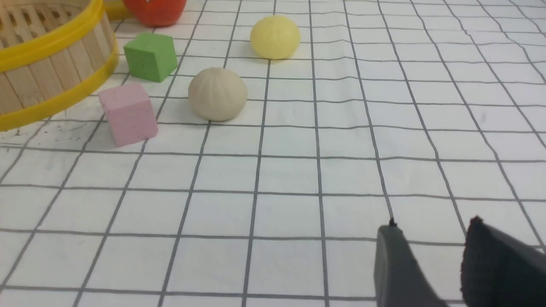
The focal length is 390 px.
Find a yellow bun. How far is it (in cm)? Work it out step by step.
Pixel: (275, 37)
Edges: (250, 37), (300, 37)
Apparent span = 300 - 250 = 50 px
True span ≈ 5.4 cm
Depth = focal length × true span / apparent span = 390 × 5.4 / 50 = 42.1 cm
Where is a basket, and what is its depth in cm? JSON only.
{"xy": [59, 56], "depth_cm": 33.8}
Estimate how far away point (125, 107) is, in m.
0.30
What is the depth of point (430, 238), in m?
0.26
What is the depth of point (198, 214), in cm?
27.3
